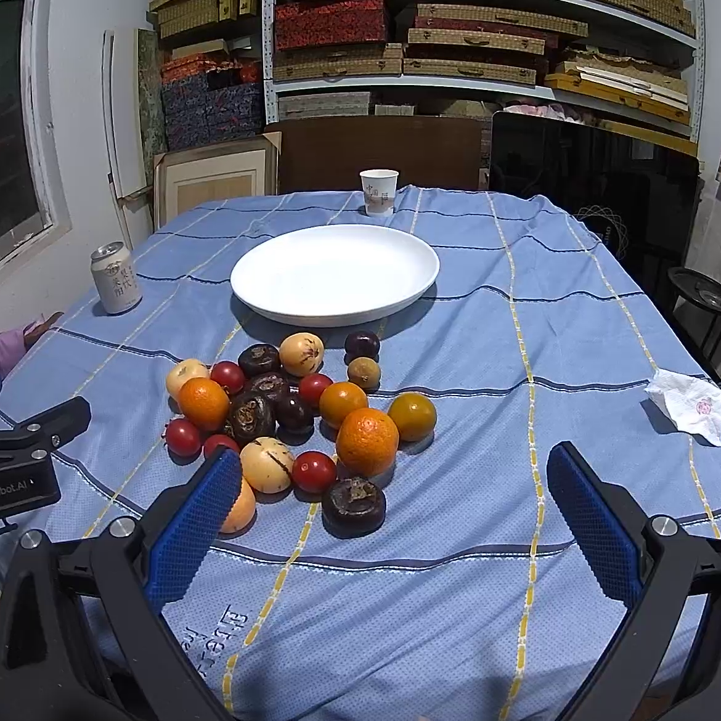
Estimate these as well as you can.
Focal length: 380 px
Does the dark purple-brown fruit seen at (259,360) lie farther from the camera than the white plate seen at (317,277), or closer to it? closer
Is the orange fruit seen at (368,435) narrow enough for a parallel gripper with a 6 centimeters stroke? yes
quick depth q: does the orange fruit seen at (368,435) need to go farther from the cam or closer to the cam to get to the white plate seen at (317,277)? farther
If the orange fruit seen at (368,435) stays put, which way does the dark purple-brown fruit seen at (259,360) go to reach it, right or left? right
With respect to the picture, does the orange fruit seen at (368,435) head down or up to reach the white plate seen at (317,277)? up
